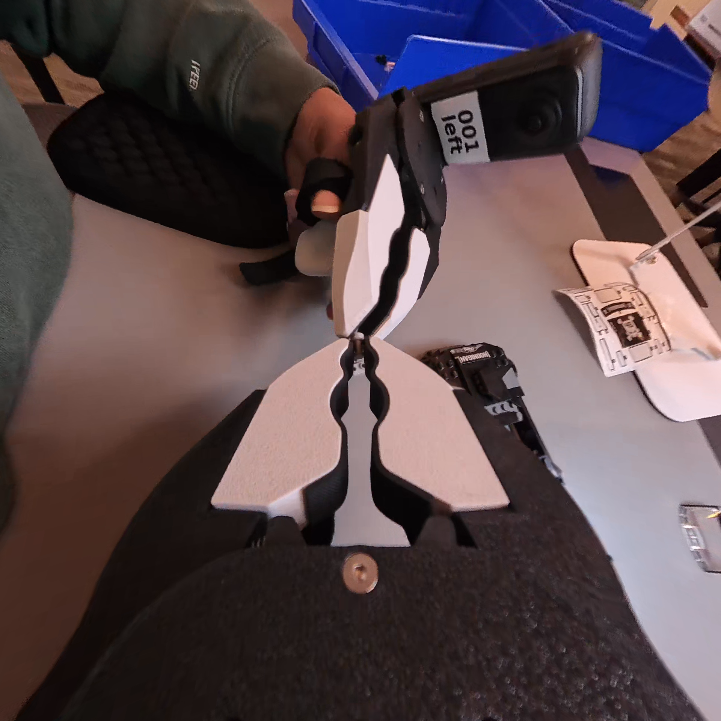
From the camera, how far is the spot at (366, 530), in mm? roughly 187 mm
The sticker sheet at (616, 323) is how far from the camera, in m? roughly 0.310 m
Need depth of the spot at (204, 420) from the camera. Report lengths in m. roughly 0.188 m
